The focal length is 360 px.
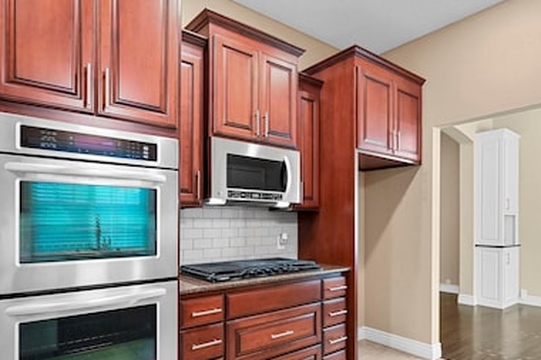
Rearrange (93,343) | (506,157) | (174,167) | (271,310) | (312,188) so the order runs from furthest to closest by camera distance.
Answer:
1. (506,157)
2. (312,188)
3. (271,310)
4. (174,167)
5. (93,343)

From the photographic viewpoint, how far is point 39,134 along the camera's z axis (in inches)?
68.3

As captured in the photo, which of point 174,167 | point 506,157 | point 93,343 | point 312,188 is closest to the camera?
point 93,343

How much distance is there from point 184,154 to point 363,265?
2597mm

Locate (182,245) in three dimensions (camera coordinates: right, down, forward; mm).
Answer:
(-689, 542, 2898)

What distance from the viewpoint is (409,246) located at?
3.69 metres

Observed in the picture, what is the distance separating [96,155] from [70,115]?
213mm

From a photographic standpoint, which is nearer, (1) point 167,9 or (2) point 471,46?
(1) point 167,9

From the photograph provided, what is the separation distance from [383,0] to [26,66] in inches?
111

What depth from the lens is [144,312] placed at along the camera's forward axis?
1897mm

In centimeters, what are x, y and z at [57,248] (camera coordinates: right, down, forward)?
(-99, 33, 174)

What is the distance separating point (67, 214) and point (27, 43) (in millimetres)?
781

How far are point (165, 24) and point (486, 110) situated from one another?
110 inches

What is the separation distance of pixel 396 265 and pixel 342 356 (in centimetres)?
133

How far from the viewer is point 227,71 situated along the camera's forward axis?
8.91 feet

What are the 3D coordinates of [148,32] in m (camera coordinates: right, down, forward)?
(-0.64, -0.78, 2.11)

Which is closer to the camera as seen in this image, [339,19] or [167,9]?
[167,9]

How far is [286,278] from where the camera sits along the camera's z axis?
2.55m

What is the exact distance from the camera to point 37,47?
1.81m

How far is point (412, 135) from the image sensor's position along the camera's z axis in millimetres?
3678

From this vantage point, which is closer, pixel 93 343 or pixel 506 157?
pixel 93 343

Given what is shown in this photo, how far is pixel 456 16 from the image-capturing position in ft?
11.5

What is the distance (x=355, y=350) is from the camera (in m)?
2.90
